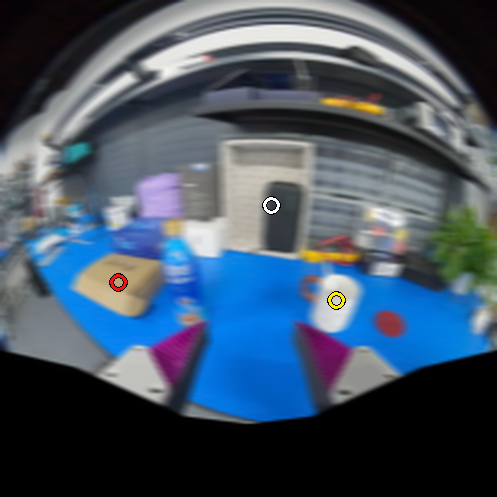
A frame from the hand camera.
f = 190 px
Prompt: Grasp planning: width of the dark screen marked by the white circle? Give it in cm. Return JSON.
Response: {"result_cm": 10.4}

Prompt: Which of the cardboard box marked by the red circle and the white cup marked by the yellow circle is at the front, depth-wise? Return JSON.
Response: {"result": "white cup"}

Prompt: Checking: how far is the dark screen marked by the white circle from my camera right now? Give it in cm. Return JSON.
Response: {"result_cm": 54.4}

